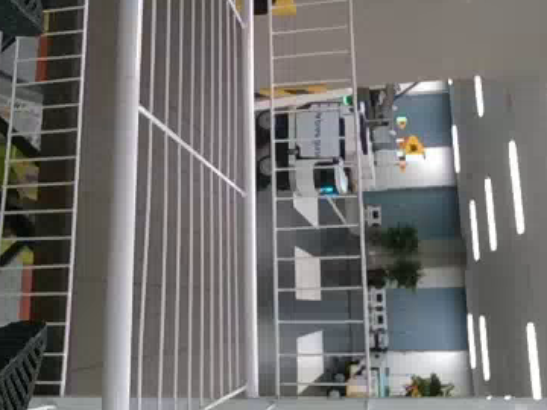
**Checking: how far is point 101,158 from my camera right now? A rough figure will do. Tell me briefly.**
Depth: 59 cm.

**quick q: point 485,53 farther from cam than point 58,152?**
yes

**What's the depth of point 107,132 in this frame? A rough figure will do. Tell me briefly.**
60 cm from the camera.

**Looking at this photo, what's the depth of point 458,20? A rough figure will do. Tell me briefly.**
Estimated at 183 cm.

